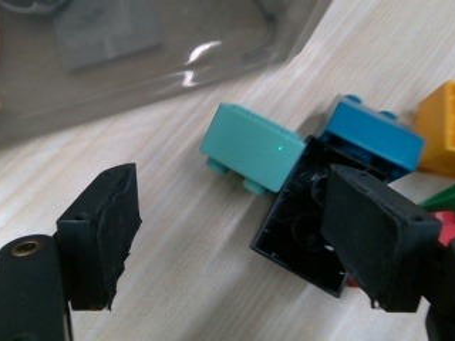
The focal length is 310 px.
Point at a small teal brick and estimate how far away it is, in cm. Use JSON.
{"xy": [249, 145], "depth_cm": 10.7}
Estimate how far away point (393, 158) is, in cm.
10.5
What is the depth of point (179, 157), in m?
0.138
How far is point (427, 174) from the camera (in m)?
0.135
